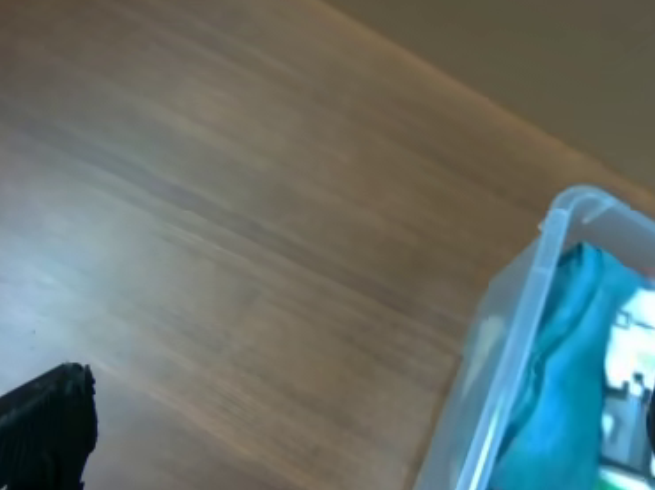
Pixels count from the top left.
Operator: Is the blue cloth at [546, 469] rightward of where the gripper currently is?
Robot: yep
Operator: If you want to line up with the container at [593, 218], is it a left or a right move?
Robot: right
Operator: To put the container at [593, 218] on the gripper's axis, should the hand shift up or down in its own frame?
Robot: down
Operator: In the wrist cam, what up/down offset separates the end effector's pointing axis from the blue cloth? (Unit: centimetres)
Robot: down by 21.1
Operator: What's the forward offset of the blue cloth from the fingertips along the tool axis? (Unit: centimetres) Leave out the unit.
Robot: 15.0
